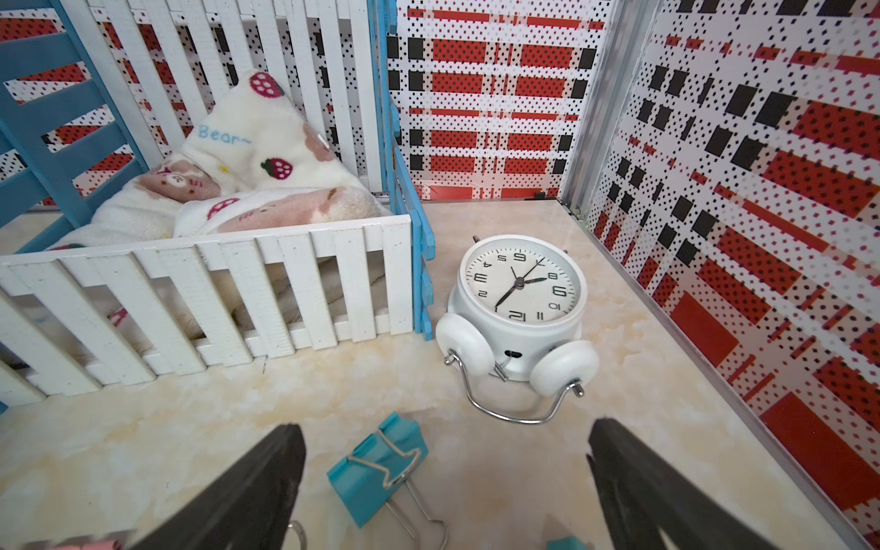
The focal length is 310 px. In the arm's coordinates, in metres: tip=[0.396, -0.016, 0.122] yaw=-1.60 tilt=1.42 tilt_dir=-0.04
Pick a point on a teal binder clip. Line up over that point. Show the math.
Teal binder clip: at (383, 461)
Where the gripper would land: below the image
Gap right in the image ~ -0.031 m
Gap up in the image ~ 0.034 m
Image right, in the arm's axes = (cos(yaw), sin(yaw)) = (cos(-1.60), sin(-1.60)) = (-0.029, -1.000)
Image up, in the arm's axes = (-sin(yaw), cos(yaw)) = (1.000, -0.029)
Move = gap right * image right + gap up * image up = -0.031 * (-0.029, -1.000) + 0.034 * (1.000, -0.029) = (0.035, 0.030) m
Goal = tip + move = (0.396, -0.016) + (0.035, 0.030) = (0.431, 0.014) m
Distance to move = sqrt(0.035**2 + 0.030**2) = 0.046 m
Already lined up (within 0.02 m)? 0.046 >= 0.02, so no
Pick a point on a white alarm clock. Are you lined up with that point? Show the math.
White alarm clock: at (508, 329)
Where the gripper would land: below the image
Gap right in the image ~ 0.047 m
Gap up in the image ~ 0.105 m
Image right, in the arm's axes = (cos(yaw), sin(yaw)) = (cos(-1.60), sin(-1.60)) = (-0.029, -1.000)
Image up, in the arm's axes = (-sin(yaw), cos(yaw)) = (1.000, -0.029)
Move = gap right * image right + gap up * image up = 0.047 * (-0.029, -1.000) + 0.105 * (1.000, -0.029) = (0.104, -0.050) m
Goal = tip + move = (0.396, -0.016) + (0.104, -0.050) = (0.500, -0.066) m
Distance to move = sqrt(0.104**2 + (-0.050)**2) = 0.115 m
Lined up (within 0.02 m)? 0.115 >= 0.02, so no
